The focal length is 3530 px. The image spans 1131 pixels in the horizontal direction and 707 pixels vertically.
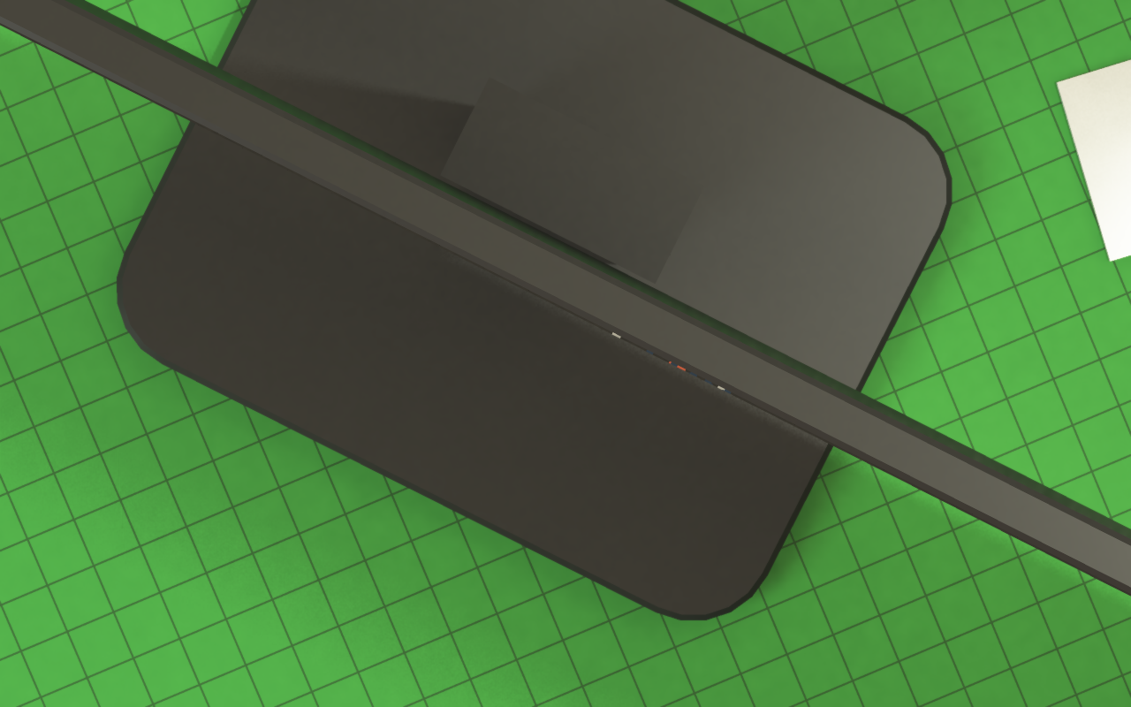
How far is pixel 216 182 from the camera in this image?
3.524 feet

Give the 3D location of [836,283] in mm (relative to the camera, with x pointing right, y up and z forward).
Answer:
(83, 21, 1077)

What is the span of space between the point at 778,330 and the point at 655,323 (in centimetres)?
50.8

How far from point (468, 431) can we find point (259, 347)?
0.069 metres

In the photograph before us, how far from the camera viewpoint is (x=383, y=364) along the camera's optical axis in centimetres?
107.7

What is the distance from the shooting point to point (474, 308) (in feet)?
3.532

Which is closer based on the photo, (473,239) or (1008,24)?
(473,239)

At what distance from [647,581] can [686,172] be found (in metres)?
0.126

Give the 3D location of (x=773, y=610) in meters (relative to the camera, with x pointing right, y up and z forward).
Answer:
(0.064, -0.079, 1.091)

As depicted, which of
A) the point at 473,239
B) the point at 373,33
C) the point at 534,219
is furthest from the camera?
the point at 373,33

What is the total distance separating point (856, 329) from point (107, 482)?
235mm

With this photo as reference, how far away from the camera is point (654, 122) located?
107.5cm

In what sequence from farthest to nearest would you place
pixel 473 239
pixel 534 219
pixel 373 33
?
pixel 373 33, pixel 534 219, pixel 473 239

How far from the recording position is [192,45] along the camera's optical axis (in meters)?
1.082

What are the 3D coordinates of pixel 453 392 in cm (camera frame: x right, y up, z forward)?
(-3.4, -1.2, 107.7)

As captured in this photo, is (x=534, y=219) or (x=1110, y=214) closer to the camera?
(x=534, y=219)

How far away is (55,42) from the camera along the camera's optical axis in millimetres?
569

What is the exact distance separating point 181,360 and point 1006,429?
25.4 centimetres

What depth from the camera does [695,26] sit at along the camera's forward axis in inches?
42.27

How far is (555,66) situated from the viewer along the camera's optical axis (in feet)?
3.523

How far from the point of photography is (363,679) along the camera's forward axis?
1.091 meters

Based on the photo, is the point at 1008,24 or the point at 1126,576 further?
the point at 1008,24

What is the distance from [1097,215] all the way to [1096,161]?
0.017m
